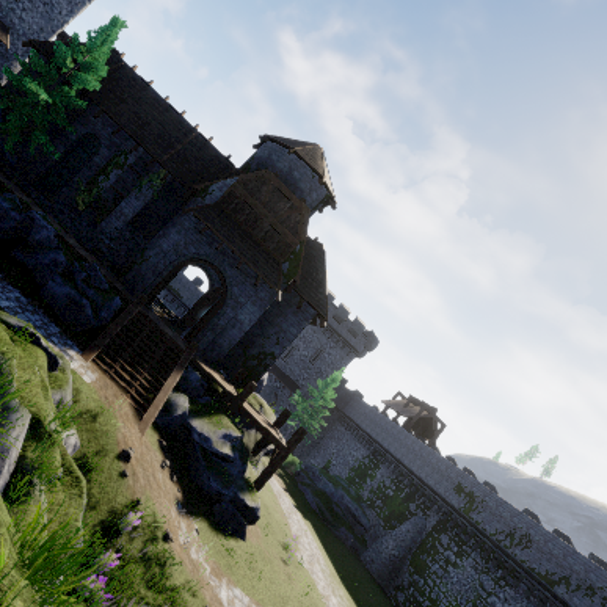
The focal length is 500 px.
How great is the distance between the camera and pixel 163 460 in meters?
17.7

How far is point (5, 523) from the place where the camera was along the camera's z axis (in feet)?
14.4

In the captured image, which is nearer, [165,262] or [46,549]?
[46,549]

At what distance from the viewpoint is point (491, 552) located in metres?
36.8

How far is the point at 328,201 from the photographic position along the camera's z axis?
3106 centimetres

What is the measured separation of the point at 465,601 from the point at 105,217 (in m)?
32.1

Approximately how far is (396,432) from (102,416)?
138ft

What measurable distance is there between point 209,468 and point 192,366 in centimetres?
489

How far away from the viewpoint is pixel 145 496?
608 inches

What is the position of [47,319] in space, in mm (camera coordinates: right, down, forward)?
(-9035, 512, 17004)

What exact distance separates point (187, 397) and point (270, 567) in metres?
8.28

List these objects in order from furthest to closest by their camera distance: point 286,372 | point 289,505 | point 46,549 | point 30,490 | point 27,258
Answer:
point 286,372 → point 289,505 → point 27,258 → point 30,490 → point 46,549

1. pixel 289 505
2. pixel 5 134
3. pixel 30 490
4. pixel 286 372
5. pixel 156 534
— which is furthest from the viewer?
pixel 286 372

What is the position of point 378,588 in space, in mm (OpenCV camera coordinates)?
(4792, 19170, 39076)

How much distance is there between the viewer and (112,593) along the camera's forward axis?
12192mm

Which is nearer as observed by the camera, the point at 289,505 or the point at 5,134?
the point at 5,134

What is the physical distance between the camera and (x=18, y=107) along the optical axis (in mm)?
21959

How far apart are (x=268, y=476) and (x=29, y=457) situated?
1506 cm

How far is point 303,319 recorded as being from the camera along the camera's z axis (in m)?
28.6

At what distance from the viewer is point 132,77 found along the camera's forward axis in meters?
26.5

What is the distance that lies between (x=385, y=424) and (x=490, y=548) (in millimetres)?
19877

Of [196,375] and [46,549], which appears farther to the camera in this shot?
[196,375]

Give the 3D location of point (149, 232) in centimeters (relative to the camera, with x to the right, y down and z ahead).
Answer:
(-840, -390, 2619)
